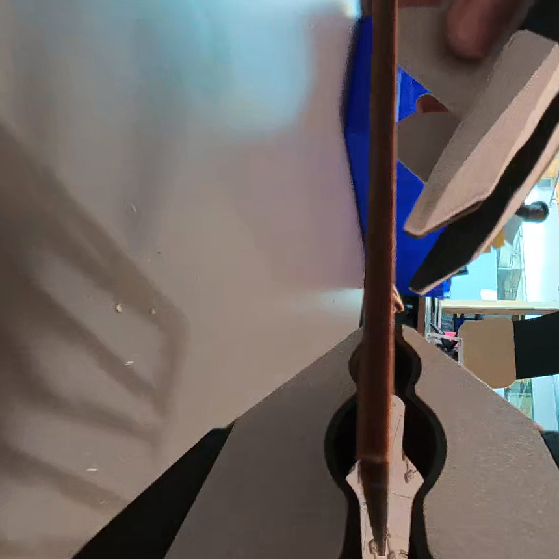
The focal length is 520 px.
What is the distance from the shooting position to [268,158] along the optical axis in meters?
0.32

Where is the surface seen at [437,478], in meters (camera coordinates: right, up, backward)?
(0.025, -0.032, -0.076)

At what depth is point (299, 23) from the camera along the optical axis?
0.39 meters

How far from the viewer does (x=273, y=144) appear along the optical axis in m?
0.33

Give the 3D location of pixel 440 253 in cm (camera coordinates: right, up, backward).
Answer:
(6.0, 0.9, -18.8)

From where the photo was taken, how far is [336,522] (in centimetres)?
7.1

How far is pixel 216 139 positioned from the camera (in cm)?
25.8

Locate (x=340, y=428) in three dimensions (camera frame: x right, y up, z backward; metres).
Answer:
(0.012, -0.028, -0.093)

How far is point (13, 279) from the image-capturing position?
14.3 centimetres

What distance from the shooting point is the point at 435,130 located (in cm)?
21.6

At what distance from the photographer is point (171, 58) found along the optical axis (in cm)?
22.2

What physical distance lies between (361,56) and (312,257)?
283 millimetres

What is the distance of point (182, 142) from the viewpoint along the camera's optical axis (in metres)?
0.23
